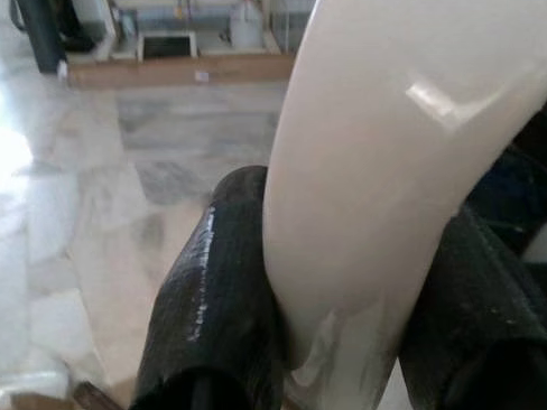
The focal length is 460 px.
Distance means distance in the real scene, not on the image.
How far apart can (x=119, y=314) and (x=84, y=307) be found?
0.083 metres

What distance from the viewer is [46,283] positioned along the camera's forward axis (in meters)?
1.066

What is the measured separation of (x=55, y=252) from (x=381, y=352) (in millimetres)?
1222

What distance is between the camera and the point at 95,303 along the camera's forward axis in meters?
1.029

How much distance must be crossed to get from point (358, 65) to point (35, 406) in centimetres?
88.7

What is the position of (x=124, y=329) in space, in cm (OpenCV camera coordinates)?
(-31.7, 26.6, 97.8)

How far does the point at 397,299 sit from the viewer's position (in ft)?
0.200

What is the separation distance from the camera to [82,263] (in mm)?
1118

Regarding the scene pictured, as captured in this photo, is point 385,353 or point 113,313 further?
point 113,313

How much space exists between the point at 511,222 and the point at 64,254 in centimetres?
101.8

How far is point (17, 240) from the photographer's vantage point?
1.176 m

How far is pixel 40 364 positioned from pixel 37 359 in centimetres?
1.6

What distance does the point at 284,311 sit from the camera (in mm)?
65

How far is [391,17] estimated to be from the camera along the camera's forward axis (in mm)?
69

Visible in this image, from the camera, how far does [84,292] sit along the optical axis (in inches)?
41.24

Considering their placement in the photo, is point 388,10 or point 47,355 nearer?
point 388,10

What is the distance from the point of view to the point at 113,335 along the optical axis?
3.166 ft

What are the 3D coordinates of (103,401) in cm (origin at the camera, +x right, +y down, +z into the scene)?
(-31.1, 36.0, 84.0)

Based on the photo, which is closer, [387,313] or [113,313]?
[387,313]

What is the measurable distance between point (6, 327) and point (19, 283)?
0.122m

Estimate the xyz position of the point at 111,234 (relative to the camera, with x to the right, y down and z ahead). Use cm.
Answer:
(-42.7, 7.8, 120.1)
